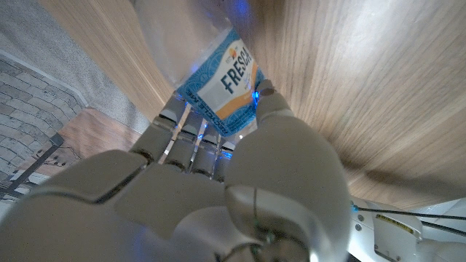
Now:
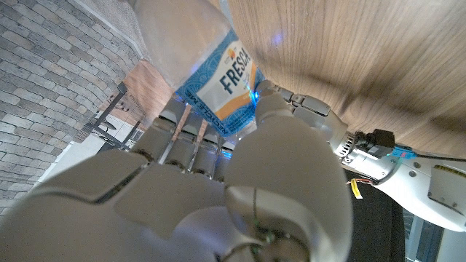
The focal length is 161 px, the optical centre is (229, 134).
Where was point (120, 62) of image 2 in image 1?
[56, 111]
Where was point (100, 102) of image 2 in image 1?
[21, 160]
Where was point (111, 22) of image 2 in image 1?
[45, 70]
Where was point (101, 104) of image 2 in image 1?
[22, 162]
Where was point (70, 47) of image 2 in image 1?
out of view
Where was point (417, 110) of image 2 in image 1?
[355, 164]
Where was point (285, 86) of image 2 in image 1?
hidden
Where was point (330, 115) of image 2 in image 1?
hidden
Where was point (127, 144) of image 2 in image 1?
hidden
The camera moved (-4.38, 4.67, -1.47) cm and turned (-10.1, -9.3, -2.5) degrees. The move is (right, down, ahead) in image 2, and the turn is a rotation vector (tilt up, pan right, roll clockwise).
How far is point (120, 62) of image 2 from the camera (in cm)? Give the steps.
Match in image 1: (56, 111)
Lens distortion: small, but non-square pixels can throw off triangulation
Depth by eye ≈ 45.7 cm
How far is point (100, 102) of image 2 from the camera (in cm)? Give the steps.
Match in image 1: (21, 160)
Lens distortion: small
Without the rotation = (21, 160) rotated by (10.1, 9.3, 2.5) degrees = (80, 122)
Shift in x = 80 − 100 = -20 px
Pixels from centre = 80 − 229 = -149 px
Depth = (focal length × move right − pixels from centre × move ahead) ÷ shift = (161 × (-4.38) − (-149) × (-1.47)) ÷ (-20) = (-705.18 − 219.03) ÷ (-20) = -924.21 ÷ (-20) = 46.2 cm
